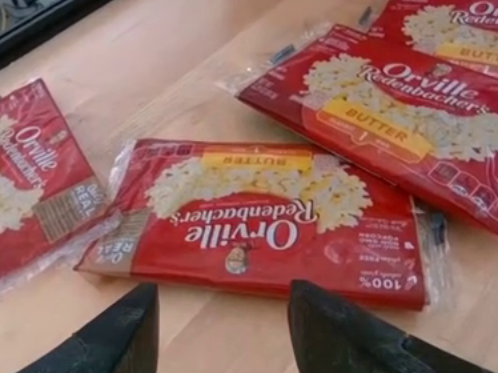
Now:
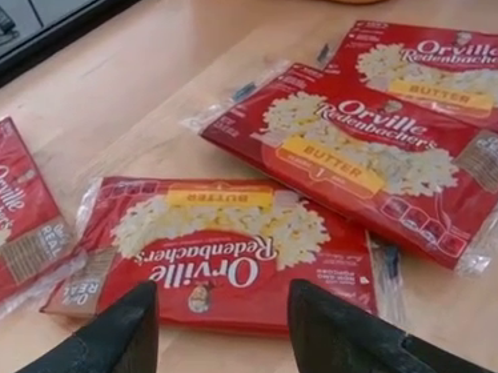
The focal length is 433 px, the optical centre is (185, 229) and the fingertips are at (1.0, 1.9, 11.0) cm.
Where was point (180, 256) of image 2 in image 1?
[217, 217]
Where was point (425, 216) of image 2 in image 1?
[475, 182]
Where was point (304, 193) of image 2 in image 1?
[345, 158]
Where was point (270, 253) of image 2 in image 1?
[310, 216]
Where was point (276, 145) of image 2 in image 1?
[316, 108]
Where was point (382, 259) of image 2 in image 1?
[428, 225]
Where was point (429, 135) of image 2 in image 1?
[481, 99]
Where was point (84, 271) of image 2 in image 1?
[118, 230]
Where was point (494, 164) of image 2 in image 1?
out of view
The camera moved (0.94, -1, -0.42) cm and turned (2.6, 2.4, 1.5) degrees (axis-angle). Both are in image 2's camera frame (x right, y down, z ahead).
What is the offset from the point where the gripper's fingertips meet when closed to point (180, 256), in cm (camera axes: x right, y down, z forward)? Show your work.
In image 1: (217, 217)
Lens distortion: small
Without the rotation = (217, 217) rotated by (-2.6, -2.4, -1.5) degrees = (199, 236)
Shift in y = 236 - 256 = -20 px
Pixels from centre = 236 - 229 = 7 px
Depth = (focal length * move down - pixels from centre * move ahead) / shift = (433 * (-1) - 7 * (-0.42)) / (-20) = (-433 - (-2.94)) / (-20) = -430.06 / (-20) = 21.5 cm
Right of the camera = (x - centre x) * depth / focal length = (180 - 185) * 21.5 / 433 = -0.2 cm
Down from the camera = (y - centre y) * depth / focal length = (256 - 229) * 21.5 / 433 = 1.3 cm
Offset = (right, down, depth) - fingertips = (-0.2, 1.3, 21.5) - (1.0, 1.9, 11.0) = (-1.2, -0.6, 10.5) cm
Between the fingers? no
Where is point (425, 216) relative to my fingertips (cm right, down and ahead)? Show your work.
In image 1: (475, 182)
Lens distortion: small, but the point shifts too little to triangulate reliably
Depth by eye ~ 21.3 cm
Right of the camera = (x - centre x) * depth / focal length = (425 - 185) * 21.3 / 433 = 11.8 cm
Down from the camera = (y - centre y) * depth / focal length = (216 - 229) * 21.3 / 433 = -0.6 cm
Offset = (right, down, depth) - fingertips = (11.8, -0.6, 21.3) - (1.0, 1.9, 11.0) = (10.8, -2.5, 10.3) cm
Between the fingers? no
